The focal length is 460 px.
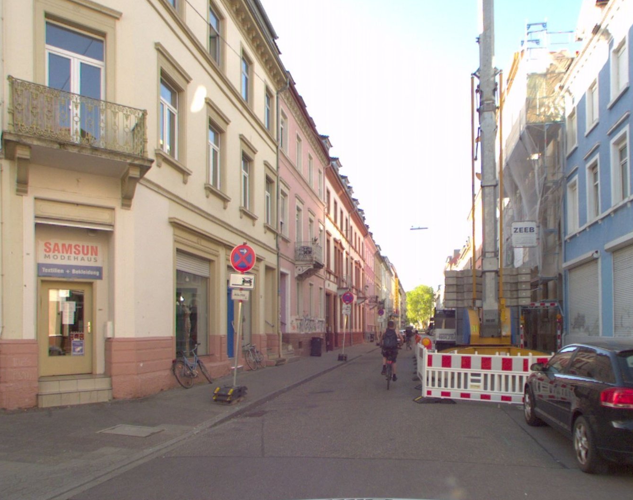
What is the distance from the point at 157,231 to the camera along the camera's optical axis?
36.4 ft

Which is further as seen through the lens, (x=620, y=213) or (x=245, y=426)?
(x=620, y=213)

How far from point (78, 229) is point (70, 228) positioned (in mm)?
151

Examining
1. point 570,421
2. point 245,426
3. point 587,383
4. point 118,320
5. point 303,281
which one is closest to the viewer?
point 587,383

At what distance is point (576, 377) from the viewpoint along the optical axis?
202 inches

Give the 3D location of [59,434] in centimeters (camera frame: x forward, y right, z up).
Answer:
(685, -384, -274)

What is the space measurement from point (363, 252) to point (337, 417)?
137 ft

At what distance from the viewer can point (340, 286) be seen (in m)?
34.6

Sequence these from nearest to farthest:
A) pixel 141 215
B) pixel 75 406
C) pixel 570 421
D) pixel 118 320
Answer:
pixel 570 421, pixel 75 406, pixel 118 320, pixel 141 215

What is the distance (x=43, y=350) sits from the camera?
987 centimetres

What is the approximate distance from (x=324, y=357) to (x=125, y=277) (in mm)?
14411

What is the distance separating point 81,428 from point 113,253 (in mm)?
3862

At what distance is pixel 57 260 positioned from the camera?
10.1 metres

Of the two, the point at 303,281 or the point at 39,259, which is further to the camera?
the point at 303,281

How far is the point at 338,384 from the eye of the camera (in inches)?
500

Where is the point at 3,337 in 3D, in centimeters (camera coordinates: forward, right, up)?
(871, -569, -162)

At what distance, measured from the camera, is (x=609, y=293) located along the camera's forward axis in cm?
1407

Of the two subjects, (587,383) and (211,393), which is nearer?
(587,383)

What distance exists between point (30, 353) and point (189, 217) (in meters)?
5.10

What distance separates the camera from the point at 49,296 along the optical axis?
1012cm

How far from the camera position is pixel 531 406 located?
6853mm

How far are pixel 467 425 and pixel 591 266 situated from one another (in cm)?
1152

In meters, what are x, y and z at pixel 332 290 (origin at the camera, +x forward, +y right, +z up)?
(31.22, 1.12, -2.76)
